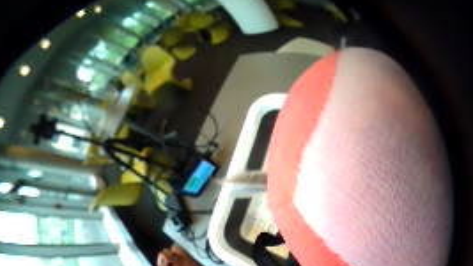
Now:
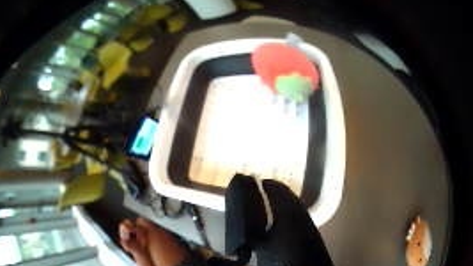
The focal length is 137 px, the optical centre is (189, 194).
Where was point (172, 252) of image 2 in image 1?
out of view
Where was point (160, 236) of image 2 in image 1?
[191, 265]
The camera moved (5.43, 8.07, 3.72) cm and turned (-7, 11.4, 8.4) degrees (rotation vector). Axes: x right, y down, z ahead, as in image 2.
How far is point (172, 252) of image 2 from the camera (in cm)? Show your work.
Same point in image 1: out of view, so can't triangulate
Depth by eye ≈ 62.8 cm
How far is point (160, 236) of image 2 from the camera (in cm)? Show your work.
Same point in image 1: (191, 265)
Lens distortion: too large to triangulate
Depth by eye ≈ 63.8 cm
